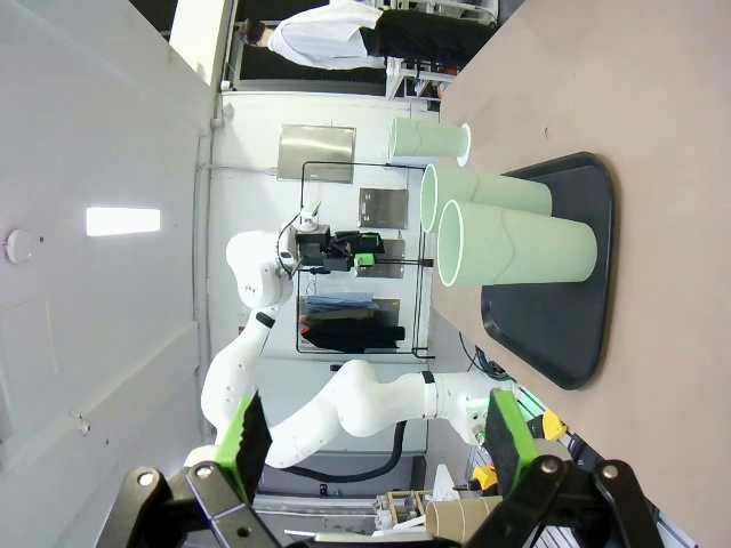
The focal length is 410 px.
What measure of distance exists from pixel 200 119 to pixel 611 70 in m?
4.212

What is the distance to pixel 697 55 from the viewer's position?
22.0cm

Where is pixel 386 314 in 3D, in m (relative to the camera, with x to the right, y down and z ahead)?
(0.143, 0.290, 3.947)

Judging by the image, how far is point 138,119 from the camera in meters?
2.557

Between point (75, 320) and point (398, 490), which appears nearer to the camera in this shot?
point (75, 320)

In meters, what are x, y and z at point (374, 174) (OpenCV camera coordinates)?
(0.025, -1.141, 4.196)

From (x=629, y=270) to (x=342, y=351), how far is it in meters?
3.634

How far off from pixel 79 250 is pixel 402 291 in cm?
287.8

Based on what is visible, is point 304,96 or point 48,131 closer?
point 48,131

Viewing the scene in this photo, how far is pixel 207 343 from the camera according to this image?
4283 mm

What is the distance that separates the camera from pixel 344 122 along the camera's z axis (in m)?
4.211

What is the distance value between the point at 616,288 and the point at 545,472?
1.106ft

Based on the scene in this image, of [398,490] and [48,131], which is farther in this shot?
[398,490]

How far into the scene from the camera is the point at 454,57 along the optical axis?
2.173 m

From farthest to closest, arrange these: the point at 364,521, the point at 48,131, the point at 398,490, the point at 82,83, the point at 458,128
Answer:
the point at 398,490, the point at 364,521, the point at 82,83, the point at 48,131, the point at 458,128

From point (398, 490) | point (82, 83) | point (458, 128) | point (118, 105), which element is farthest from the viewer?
point (398, 490)

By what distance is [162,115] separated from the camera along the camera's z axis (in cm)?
292.3

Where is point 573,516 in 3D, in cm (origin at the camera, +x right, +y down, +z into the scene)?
(5.3, 6.1, 8.7)

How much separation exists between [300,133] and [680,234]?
14.283 ft

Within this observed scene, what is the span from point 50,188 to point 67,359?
974mm

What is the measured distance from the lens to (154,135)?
285.6 cm

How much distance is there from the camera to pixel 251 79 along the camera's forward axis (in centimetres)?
423.0

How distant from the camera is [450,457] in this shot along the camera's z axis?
3.441 m
